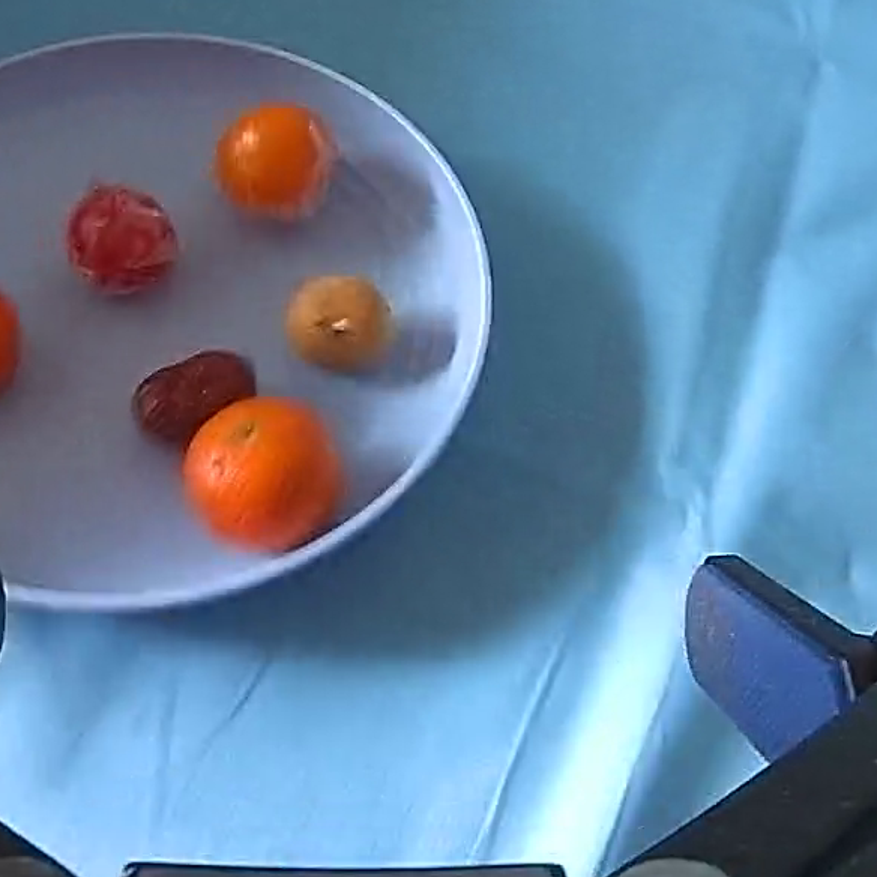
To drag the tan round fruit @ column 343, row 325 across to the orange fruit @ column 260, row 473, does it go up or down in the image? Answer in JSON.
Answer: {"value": "down"}
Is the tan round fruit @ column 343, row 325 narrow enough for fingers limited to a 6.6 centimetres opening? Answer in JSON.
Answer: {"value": true}
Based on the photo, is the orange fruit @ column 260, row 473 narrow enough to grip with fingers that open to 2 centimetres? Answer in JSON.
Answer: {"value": false}
